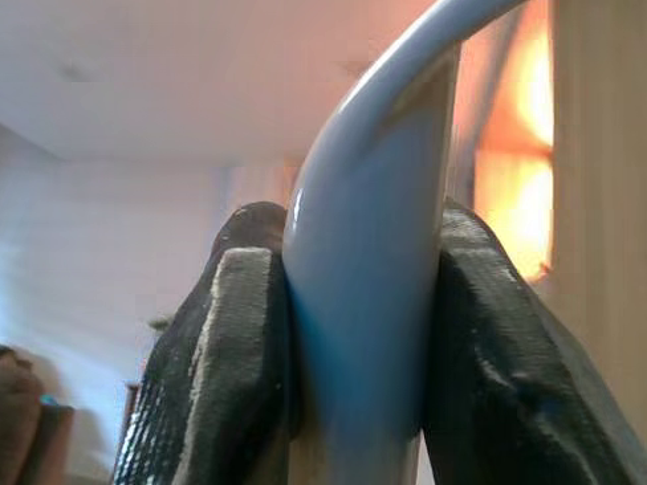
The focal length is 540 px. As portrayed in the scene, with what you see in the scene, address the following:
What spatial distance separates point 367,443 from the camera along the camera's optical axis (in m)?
0.076

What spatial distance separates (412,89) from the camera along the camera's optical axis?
6.4 cm

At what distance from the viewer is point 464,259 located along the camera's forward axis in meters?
0.071

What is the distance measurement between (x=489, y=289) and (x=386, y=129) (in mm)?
23

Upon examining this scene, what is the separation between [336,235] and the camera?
0.215ft

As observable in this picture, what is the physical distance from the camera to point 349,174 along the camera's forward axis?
65 mm

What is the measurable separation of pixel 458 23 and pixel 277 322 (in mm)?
40

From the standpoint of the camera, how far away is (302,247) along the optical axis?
0.068 m

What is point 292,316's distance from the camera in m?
0.070

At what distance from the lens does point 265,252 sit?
7.5 cm

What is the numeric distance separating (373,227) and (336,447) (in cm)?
3.3

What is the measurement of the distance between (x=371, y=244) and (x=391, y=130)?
14mm

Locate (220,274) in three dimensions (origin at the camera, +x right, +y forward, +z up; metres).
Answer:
(-0.014, 0.070, -0.004)

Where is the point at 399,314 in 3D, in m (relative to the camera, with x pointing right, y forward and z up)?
(0.010, 0.069, -0.009)

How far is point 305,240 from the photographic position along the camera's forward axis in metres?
0.068

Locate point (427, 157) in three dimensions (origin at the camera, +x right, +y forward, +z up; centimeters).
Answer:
(1.2, 6.6, 1.0)
